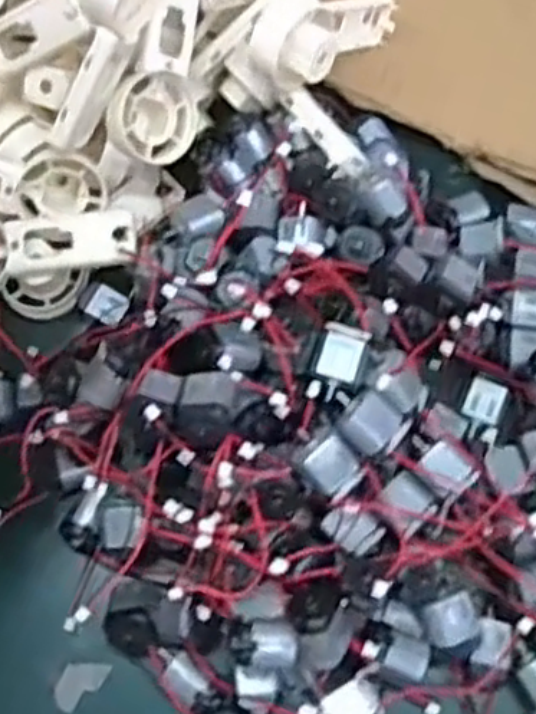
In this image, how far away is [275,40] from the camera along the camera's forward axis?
38.3 centimetres

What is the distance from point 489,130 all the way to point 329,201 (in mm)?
111

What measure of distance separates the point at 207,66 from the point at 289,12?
0.061 m

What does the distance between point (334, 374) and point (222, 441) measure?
48 mm

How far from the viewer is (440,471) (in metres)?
0.372

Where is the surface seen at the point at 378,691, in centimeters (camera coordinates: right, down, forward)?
(4.0, 12.1, 37.8)

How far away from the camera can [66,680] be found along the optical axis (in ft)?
1.287

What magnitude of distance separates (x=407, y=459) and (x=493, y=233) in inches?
4.28

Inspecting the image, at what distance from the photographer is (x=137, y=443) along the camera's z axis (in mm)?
356

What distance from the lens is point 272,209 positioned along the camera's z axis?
0.406 metres

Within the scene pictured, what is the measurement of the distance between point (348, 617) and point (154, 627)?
3.02 inches

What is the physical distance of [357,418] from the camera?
1.152 ft

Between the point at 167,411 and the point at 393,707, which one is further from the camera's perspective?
the point at 393,707

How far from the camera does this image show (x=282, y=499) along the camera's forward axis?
0.354 m

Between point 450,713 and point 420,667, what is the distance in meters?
0.029

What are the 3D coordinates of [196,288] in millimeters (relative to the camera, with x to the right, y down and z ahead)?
(-28, -28, 380)

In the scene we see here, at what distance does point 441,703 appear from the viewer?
38.5 centimetres

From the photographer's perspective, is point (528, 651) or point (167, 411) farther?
point (528, 651)

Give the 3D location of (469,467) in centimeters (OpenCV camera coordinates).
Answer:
(7.5, 4.0, 37.5)

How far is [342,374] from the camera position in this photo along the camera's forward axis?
35.7 centimetres
